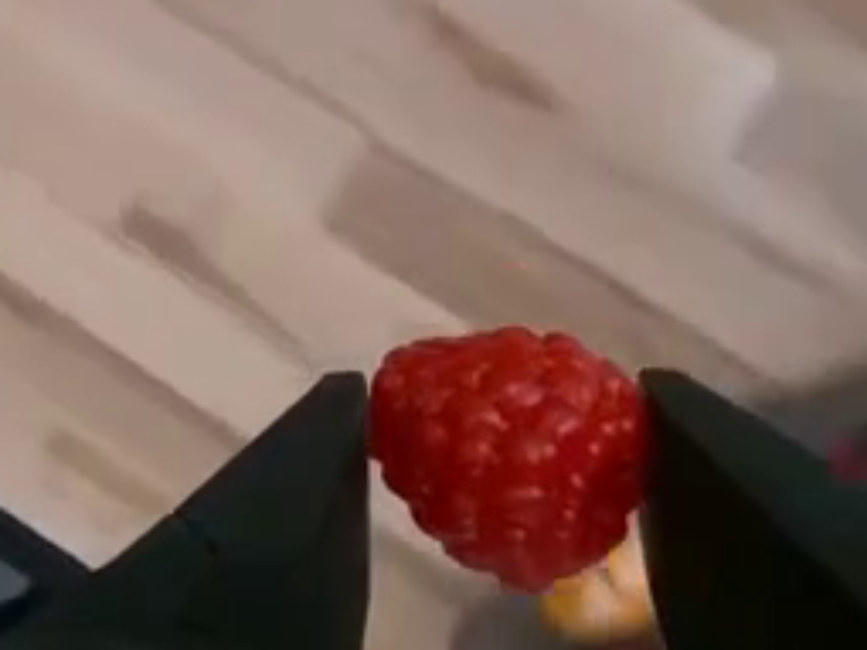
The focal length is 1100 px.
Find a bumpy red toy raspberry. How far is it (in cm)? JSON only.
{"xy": [508, 416], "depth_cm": 9.6}
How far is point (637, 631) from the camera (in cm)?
39.5
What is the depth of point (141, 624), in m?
0.06
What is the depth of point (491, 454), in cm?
9.6
